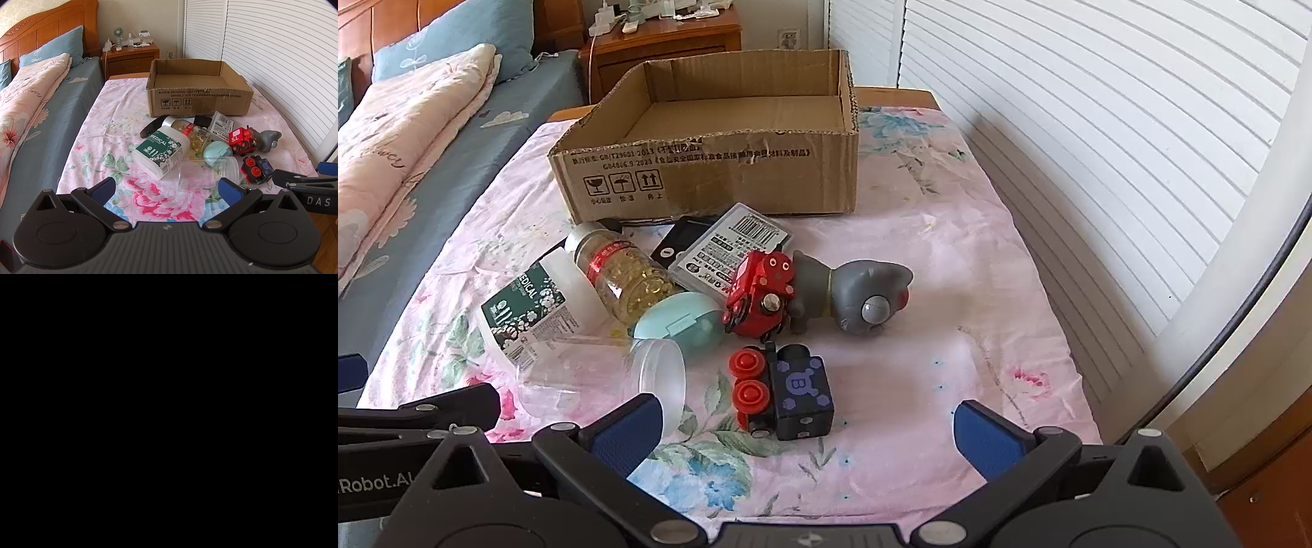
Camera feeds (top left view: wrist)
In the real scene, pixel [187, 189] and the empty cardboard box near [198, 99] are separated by 19.5 centimetres, point to point.
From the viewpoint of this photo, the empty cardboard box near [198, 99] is 33.0 centimetres away.
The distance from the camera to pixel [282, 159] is 27.1 centimetres.
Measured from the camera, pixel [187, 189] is 24.0 centimetres away.
